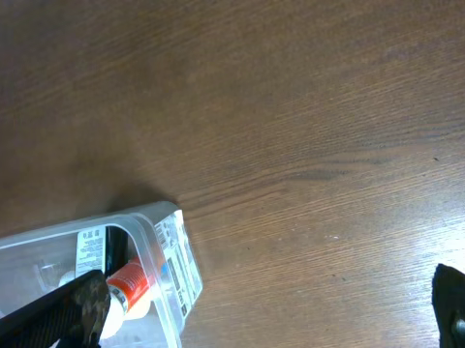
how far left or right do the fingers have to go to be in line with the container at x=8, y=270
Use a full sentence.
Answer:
The lateral offset of the container at x=8, y=270 from the gripper fingertips is 31.5 cm left.
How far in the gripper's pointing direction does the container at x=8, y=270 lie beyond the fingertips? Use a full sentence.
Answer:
The approach depth from the fingertips to the container at x=8, y=270 is about 22.9 cm.
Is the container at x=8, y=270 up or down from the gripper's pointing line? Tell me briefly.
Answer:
Move down.
